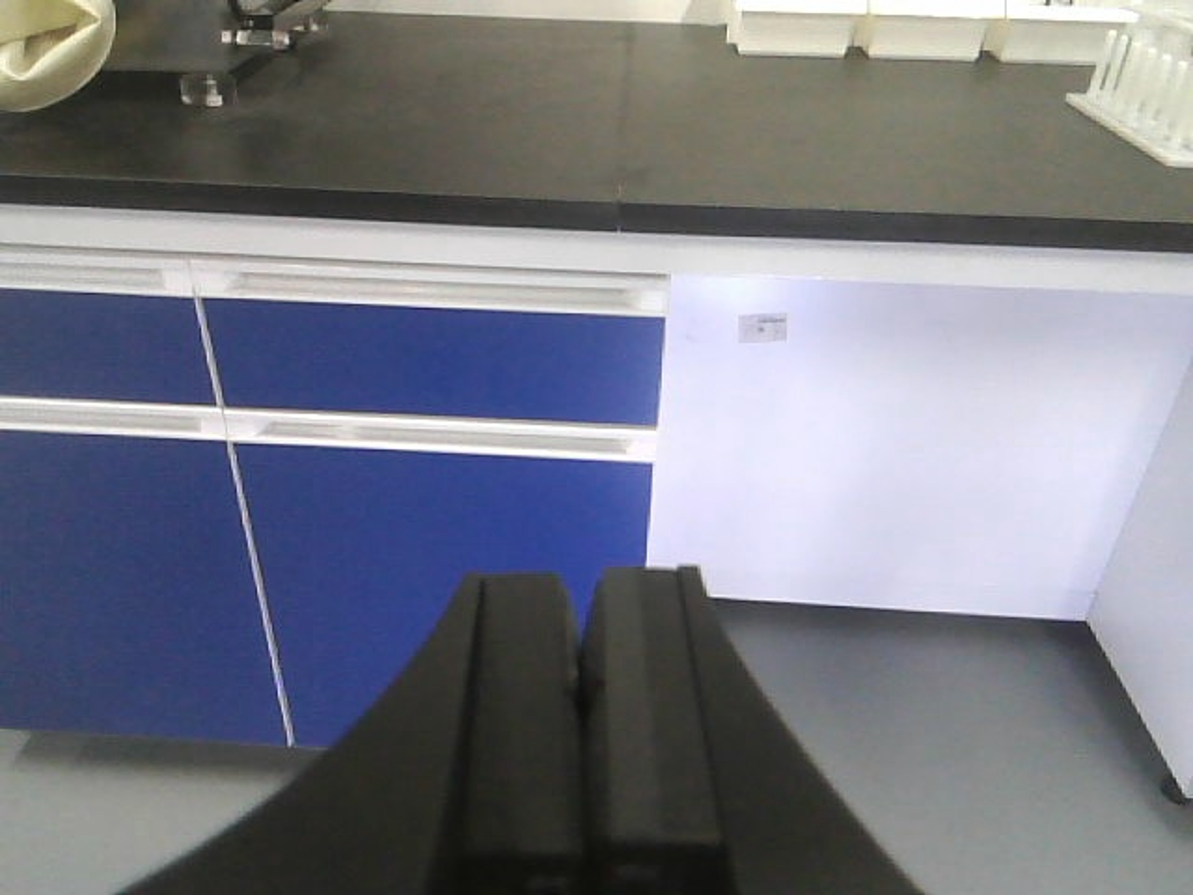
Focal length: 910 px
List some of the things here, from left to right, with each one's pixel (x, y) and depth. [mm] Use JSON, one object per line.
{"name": "blue drawer cabinet", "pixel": [53, 344], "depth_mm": 803}
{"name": "blue drawer cabinet", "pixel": [127, 597], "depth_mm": 950}
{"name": "black metal device", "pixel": [205, 43], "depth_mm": 848}
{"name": "blue drawer cabinet", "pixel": [271, 355], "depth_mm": 795}
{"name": "blue drawer cabinet", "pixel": [362, 552], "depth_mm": 897}
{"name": "black metal device", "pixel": [509, 756], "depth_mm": 82}
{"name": "white plastic container", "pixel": [1031, 30], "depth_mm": 1075}

